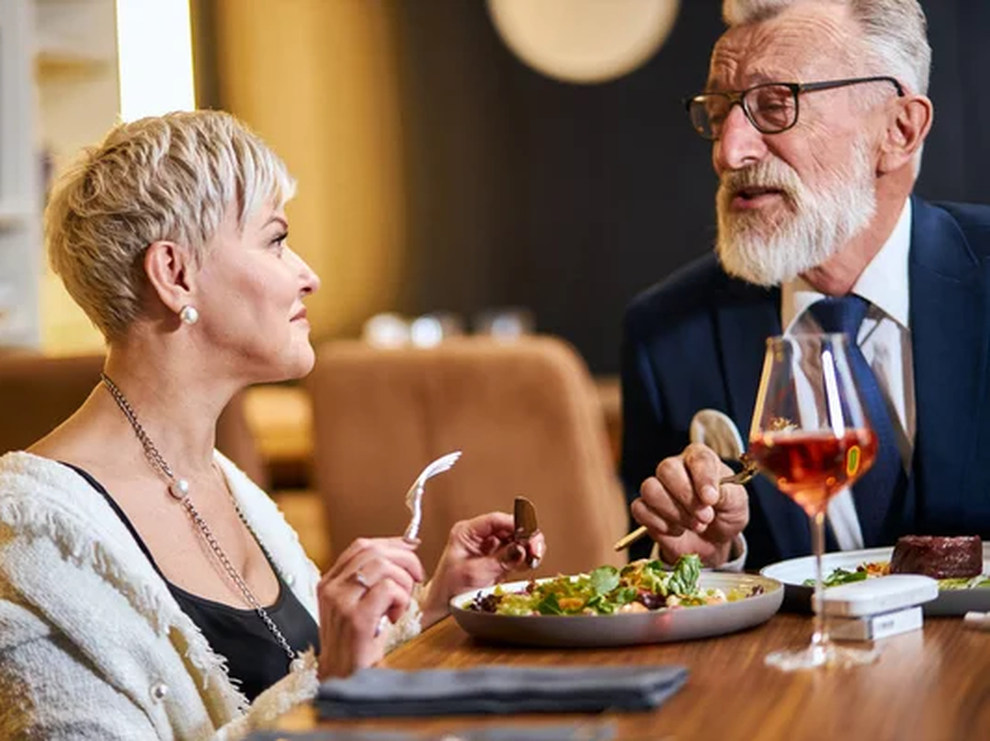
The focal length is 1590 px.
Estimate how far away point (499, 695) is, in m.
1.083
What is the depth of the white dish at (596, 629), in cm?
133.9
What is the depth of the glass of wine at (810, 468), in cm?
125.7
